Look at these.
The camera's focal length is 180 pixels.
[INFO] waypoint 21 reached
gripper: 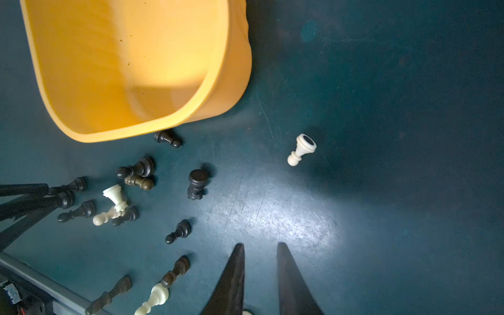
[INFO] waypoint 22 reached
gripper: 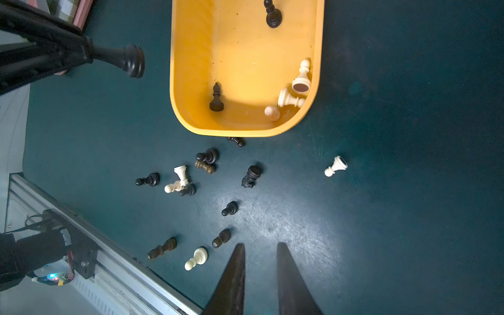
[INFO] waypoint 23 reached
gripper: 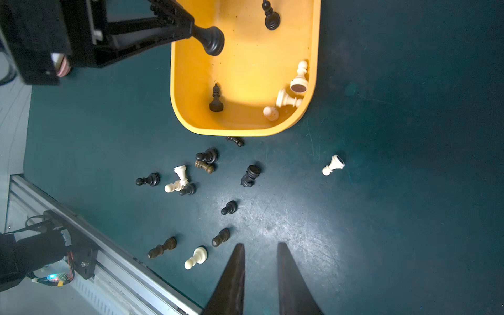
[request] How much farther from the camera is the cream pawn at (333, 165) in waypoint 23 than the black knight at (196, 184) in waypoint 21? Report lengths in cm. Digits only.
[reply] 3.6
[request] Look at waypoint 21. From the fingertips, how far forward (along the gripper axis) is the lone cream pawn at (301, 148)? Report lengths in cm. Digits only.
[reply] 6.1
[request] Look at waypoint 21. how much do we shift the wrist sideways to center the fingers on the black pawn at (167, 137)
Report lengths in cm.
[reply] left by 8.8
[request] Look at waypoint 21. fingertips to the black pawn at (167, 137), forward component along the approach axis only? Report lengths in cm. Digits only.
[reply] 10.1
